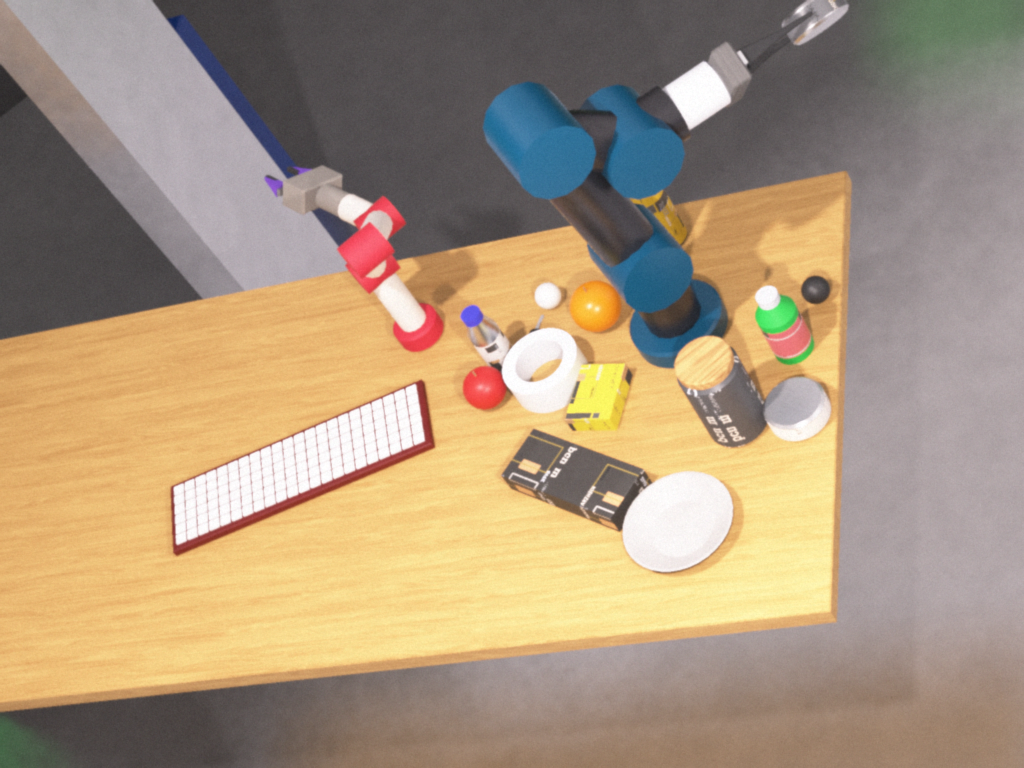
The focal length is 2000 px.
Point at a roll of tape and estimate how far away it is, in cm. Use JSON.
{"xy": [536, 356], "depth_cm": 289.9}
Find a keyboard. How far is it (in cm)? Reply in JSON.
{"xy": [301, 467], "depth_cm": 297.3}
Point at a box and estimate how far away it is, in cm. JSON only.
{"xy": [575, 479], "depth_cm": 271.0}
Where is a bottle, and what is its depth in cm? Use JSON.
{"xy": [783, 326], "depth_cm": 265.6}
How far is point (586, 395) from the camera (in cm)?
280.1
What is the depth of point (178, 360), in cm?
326.3
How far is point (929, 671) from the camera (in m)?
3.19
